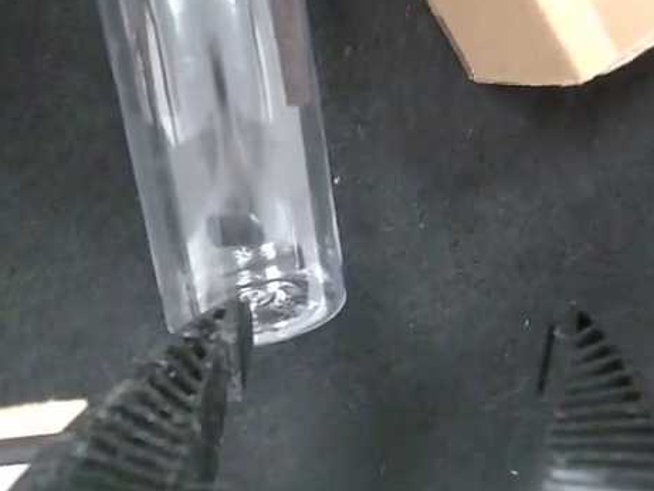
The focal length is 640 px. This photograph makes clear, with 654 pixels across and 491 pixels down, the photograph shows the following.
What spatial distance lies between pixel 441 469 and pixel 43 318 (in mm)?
125

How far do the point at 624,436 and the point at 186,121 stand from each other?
97mm

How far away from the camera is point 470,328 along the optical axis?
0.625ft

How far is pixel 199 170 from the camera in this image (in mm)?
135

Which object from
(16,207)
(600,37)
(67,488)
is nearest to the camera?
(67,488)

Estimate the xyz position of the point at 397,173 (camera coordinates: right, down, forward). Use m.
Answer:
(0.019, -0.019, 0.175)

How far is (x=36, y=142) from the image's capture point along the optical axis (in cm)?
15.8

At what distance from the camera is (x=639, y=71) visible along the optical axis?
180 millimetres

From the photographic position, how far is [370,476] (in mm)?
198

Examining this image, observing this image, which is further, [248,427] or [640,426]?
[248,427]

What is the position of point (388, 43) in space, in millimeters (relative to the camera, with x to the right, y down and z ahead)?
(16, -52, 166)

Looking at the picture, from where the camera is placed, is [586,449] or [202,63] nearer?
[586,449]

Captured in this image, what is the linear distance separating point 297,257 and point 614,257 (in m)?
0.11

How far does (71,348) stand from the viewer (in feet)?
0.57

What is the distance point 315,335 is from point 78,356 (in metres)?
0.07

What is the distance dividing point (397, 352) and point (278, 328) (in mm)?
62

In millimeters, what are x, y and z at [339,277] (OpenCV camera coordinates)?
(3, 7, 147)

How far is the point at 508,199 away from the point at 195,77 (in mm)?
96

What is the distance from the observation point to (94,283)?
170 millimetres

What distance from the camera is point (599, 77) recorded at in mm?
178

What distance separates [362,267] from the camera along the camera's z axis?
0.592 ft

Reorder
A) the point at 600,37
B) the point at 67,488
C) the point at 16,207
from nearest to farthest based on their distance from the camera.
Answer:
the point at 67,488, the point at 600,37, the point at 16,207

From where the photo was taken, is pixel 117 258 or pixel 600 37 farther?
pixel 117 258
